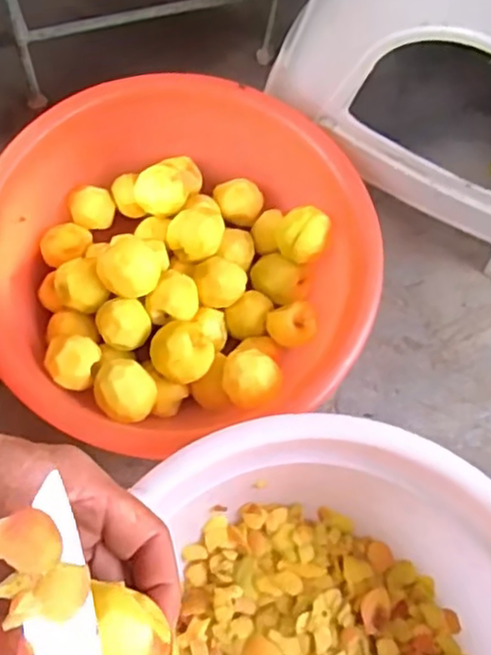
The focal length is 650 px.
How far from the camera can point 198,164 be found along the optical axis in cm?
67.6

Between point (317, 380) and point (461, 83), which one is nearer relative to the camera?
point (317, 380)

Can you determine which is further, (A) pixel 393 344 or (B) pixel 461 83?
(B) pixel 461 83

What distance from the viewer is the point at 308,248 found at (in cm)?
60.8

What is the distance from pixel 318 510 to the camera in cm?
59.8

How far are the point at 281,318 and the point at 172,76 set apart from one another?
256 millimetres

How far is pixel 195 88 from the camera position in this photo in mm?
611

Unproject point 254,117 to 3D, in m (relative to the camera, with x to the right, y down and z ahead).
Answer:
(0.008, -0.205, 0.615)

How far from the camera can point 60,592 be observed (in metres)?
0.213

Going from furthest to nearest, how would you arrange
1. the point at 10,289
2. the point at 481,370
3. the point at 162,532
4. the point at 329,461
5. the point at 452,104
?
the point at 452,104
the point at 481,370
the point at 10,289
the point at 329,461
the point at 162,532

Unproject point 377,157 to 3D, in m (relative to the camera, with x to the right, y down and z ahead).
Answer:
(0.128, -0.171, 0.645)

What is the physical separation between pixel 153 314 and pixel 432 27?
33.0 centimetres

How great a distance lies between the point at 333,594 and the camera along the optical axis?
580 millimetres

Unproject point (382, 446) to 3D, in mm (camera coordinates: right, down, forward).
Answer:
(98, 85, 504)

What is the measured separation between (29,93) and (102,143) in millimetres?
144

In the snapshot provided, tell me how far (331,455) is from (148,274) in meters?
0.215

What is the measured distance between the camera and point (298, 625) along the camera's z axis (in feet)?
1.839

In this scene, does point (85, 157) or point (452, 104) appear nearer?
point (85, 157)

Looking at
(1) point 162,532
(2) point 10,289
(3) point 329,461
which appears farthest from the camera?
(2) point 10,289

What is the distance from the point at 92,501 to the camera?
0.898ft

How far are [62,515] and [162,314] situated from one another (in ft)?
1.227

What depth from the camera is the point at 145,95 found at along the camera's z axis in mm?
605

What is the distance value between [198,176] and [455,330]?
0.306 metres
